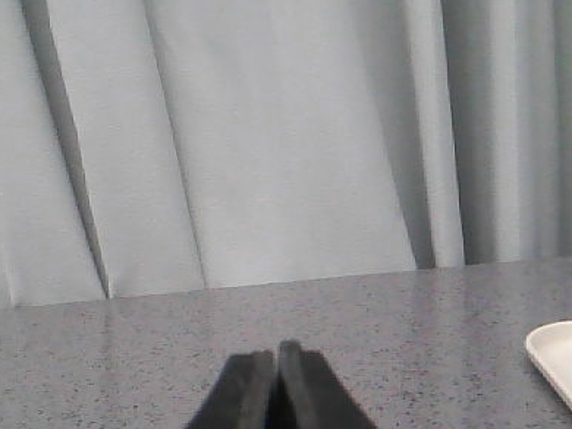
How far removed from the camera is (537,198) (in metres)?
0.663

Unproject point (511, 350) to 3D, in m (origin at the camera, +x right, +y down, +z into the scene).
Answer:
(0.140, 0.085, 0.449)

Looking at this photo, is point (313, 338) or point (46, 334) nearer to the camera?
point (313, 338)

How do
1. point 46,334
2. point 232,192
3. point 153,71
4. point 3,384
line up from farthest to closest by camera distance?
point 232,192 → point 153,71 → point 46,334 → point 3,384

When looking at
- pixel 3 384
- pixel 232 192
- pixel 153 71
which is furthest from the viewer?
pixel 232 192

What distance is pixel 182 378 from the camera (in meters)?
0.458

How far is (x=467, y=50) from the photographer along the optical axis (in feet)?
2.112

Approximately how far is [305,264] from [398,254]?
0.275 ft

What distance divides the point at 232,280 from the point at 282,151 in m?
0.127

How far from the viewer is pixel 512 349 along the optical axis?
1.480 ft

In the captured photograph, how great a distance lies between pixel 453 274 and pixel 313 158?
0.156 meters

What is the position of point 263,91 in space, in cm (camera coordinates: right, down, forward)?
(-2.0, -10.6, 61.9)

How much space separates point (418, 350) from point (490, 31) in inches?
12.14

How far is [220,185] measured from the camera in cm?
64.6

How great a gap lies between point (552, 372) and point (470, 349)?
0.251 feet

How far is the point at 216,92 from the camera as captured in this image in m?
0.636

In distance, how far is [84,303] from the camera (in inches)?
25.24

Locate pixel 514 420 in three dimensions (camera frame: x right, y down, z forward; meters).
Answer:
(0.114, 0.104, 0.362)

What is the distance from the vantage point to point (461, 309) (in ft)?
1.734

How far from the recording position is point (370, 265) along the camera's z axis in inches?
25.44

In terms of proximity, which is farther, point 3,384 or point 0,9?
point 0,9

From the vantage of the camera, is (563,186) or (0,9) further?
(563,186)
